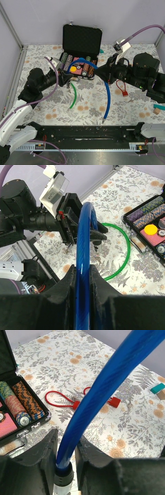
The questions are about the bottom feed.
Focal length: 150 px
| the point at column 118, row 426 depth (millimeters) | 515 |
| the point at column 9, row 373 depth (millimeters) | 484 |
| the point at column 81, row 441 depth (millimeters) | 107 |
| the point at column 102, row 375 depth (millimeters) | 70 |
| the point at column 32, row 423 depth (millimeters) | 407 |
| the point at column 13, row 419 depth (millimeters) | 414 |
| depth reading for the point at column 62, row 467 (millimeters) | 111 |
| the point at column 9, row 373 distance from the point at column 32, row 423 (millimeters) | 212 |
